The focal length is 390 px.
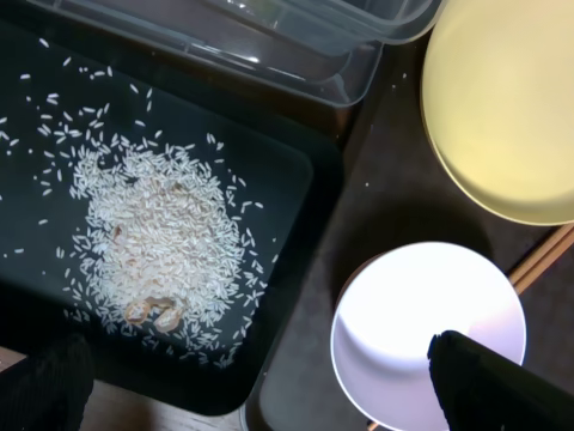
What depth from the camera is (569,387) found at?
32.0cm

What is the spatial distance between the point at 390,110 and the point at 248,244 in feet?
0.442

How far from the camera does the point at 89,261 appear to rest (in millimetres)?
252

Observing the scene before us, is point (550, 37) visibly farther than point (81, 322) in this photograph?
Yes

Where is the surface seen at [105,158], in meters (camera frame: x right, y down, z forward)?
(-0.119, -0.037, 0.247)

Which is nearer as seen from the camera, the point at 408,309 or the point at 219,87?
the point at 219,87

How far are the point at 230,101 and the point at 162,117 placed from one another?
0.153 ft

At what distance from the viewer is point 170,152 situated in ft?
0.829

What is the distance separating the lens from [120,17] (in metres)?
0.237

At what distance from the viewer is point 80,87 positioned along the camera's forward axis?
0.786 ft

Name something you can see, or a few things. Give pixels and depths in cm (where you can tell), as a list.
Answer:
- white bowl (411, 311): 28.7 cm
- brown serving tray (376, 180): 27.7 cm
- clear tub (328, 36)

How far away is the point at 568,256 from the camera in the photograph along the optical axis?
30.6cm

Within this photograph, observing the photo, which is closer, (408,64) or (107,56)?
(107,56)

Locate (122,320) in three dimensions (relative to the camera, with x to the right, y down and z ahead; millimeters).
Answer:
(-114, 72, 260)

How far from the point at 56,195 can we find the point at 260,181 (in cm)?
13.5

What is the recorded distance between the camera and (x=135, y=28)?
9.38 inches

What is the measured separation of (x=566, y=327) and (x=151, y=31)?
371 millimetres

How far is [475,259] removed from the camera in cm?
24.3
